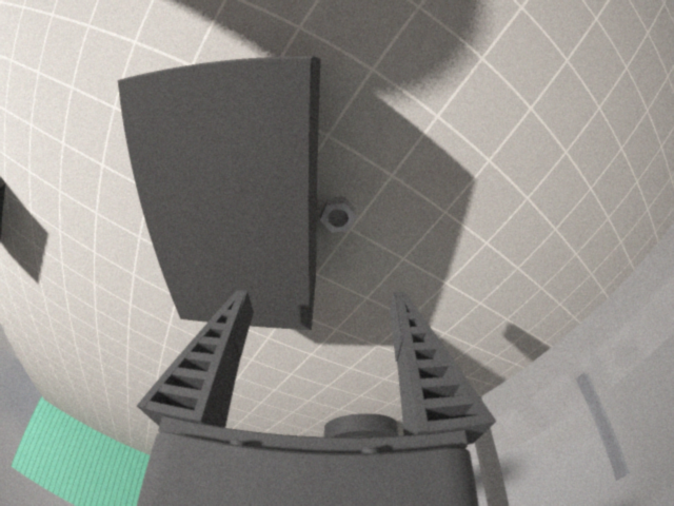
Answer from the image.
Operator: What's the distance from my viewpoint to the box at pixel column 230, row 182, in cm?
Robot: 10.5 cm.
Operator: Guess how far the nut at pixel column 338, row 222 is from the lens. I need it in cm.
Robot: Its depth is about 16.0 cm.
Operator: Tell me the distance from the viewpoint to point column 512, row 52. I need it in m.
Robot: Somewhere near 0.107 m.
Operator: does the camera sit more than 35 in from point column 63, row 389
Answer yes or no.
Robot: No.
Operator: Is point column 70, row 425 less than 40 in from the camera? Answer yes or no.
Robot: Yes.
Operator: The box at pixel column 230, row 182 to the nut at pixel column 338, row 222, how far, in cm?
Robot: Close to 6.9 cm.
